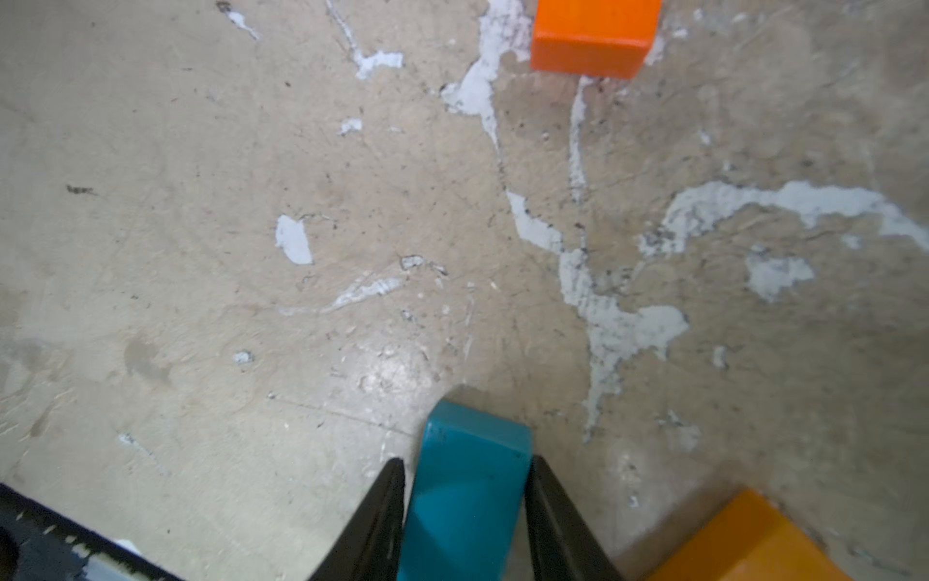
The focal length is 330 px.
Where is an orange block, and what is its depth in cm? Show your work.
Pixel: (591, 37)
Opposite edges: (533, 33), (653, 39)
Apparent size = √((653 - 533)² + (39 - 33)²) = 120 px
True size ≈ 2.8 cm
Distance = focal length × true size / apparent size = 330 × 2.8 / 120 = 7.7 cm
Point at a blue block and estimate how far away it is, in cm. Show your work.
Pixel: (475, 454)
Opposite edges: (413, 488), (518, 510)
Apparent size = √((518 - 413)² + (510 - 488)²) = 107 px
True size ≈ 2.9 cm
Distance = focal length × true size / apparent size = 330 × 2.9 / 107 = 8.9 cm
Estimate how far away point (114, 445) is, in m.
0.126
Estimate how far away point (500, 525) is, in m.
0.087
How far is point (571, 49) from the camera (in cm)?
8.3
